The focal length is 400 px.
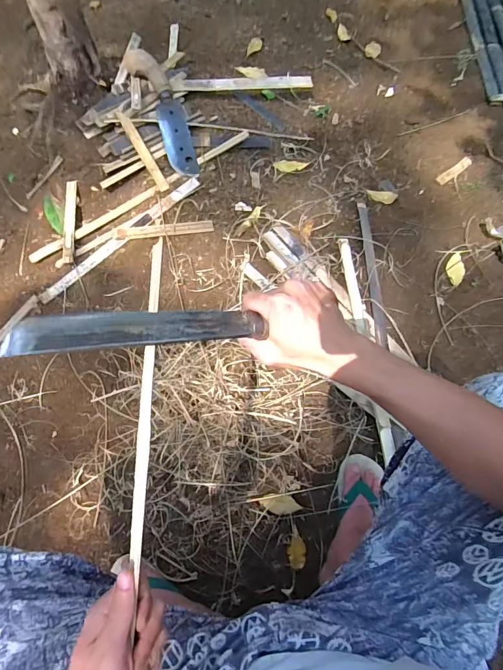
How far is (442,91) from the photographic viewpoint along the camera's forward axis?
1.345 meters

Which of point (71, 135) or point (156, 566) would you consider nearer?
point (156, 566)

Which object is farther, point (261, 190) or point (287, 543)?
point (261, 190)

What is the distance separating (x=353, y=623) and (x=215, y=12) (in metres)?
1.853

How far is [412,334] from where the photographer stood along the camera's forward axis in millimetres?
941

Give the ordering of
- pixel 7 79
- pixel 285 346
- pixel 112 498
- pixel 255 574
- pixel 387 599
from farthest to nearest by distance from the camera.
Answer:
pixel 7 79, pixel 112 498, pixel 255 574, pixel 387 599, pixel 285 346

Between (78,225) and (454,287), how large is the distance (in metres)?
0.963

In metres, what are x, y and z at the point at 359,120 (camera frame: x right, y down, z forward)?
(0.333, -0.664, 1.272)

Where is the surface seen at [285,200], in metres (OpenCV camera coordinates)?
(0.093, -0.364, 1.100)

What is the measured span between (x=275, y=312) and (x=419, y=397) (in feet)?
0.521

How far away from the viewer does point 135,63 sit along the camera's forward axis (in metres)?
1.091

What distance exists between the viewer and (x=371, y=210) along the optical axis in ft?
3.654

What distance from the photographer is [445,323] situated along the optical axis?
3.118 ft

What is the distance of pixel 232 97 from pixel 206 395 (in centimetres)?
93.1

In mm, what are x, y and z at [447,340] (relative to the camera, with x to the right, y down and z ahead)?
(453, 16, 932)

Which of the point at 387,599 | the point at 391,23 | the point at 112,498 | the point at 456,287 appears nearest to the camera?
the point at 387,599

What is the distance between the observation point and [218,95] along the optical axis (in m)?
1.218

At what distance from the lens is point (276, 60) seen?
1372 mm

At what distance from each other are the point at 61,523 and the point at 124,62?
45.97 inches

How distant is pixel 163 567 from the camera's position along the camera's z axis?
0.714 m

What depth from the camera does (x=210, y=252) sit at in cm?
100.1

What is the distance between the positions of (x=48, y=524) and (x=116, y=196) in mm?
804

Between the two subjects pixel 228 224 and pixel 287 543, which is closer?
pixel 287 543
